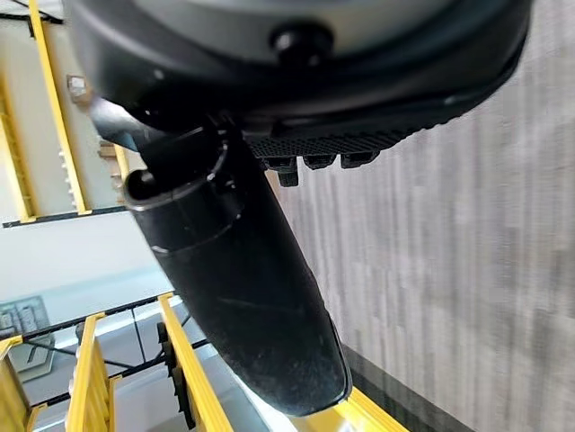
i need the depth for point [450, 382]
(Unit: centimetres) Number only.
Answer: 76.0
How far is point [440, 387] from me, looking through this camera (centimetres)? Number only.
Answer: 79.0
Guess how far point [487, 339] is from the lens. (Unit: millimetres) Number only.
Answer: 649
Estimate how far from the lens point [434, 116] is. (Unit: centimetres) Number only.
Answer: 6.0
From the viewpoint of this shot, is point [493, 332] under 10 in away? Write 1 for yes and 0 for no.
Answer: 0
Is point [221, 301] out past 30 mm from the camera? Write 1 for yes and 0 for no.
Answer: 1
